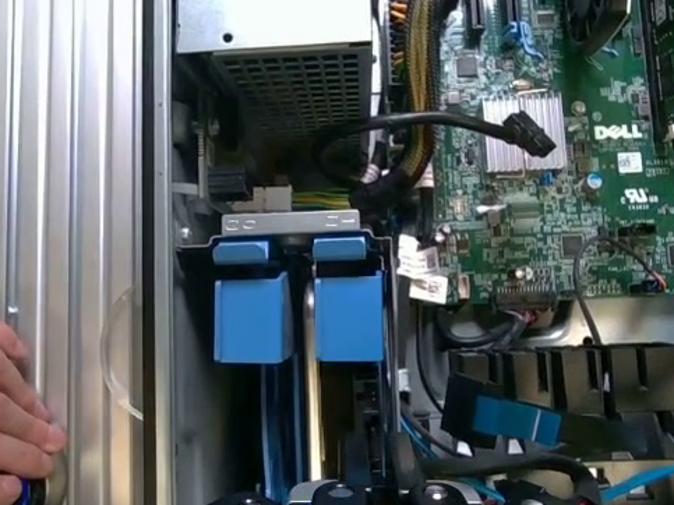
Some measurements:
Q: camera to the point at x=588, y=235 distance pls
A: Depth: 305 millimetres.
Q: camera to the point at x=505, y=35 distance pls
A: Depth: 308 millimetres.
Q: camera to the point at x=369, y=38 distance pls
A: Depth: 169 millimetres.
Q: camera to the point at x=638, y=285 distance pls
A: Depth: 298 millimetres.
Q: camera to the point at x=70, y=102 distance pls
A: Depth: 354 millimetres.
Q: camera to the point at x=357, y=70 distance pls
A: Depth: 188 millimetres.
